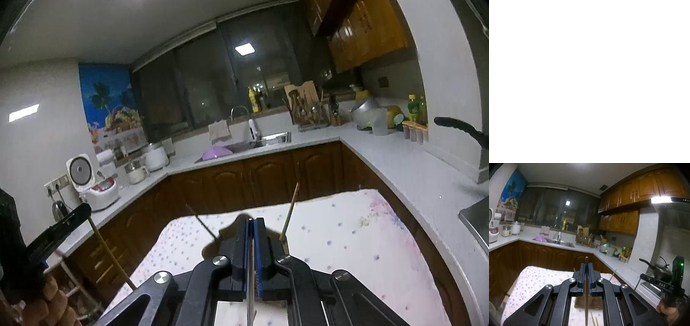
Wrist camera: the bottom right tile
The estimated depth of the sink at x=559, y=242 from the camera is 62.7in.
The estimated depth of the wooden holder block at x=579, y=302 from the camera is 11.5in.
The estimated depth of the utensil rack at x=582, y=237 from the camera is 67.5in.
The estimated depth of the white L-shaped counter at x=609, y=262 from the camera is 40.4in.
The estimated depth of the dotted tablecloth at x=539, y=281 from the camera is 16.1in.
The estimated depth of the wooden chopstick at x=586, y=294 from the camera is 4.1in.
